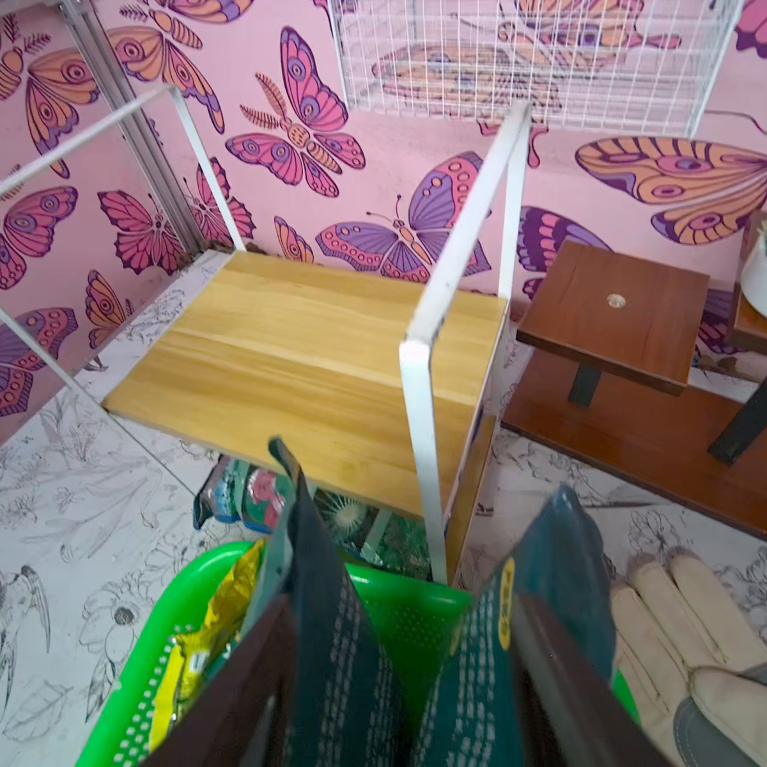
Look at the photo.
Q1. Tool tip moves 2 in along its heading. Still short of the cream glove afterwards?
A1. yes

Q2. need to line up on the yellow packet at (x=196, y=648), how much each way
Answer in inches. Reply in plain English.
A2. 5.7 in to the left and 7.9 in down in the gripper's frame.

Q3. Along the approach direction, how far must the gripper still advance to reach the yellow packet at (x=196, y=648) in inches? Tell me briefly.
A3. About 4.8 in.

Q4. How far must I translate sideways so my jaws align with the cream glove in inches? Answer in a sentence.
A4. I'd say 9.9 in to the right.

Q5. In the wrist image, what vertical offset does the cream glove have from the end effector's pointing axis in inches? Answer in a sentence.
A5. Shift 11.5 in down to line up.

